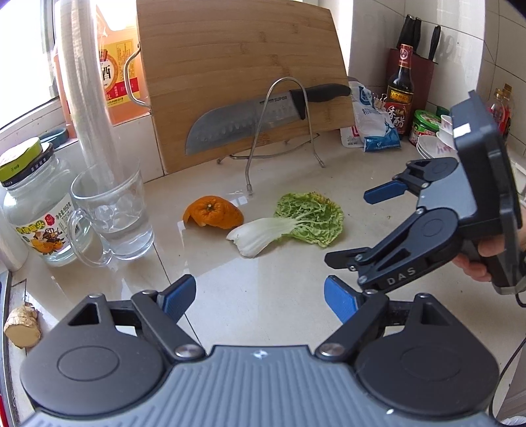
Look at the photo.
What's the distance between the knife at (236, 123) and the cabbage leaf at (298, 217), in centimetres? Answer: 14.3 centimetres
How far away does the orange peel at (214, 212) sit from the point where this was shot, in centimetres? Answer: 26.9 centimetres
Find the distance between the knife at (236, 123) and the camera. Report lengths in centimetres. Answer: 30.0 centimetres
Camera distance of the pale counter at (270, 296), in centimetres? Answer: 22.5 centimetres
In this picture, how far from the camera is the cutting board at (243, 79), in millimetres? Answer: 291 millimetres
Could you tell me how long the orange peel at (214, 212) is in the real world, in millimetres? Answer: 70 millimetres
